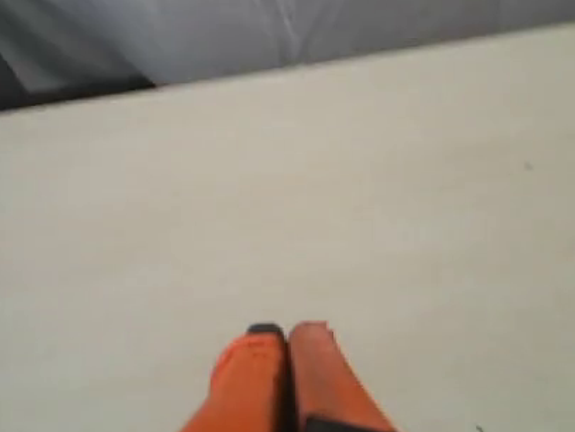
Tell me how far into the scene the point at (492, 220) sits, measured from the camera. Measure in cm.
Depth: 52.7 cm.

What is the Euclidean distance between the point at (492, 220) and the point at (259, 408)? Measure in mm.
They're about 467 mm apart.

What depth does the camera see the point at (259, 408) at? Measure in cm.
About 8.8 cm from the camera.

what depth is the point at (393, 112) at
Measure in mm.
About 630 mm from the camera.

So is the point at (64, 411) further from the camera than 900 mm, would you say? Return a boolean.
False

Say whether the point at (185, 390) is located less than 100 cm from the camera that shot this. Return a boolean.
True

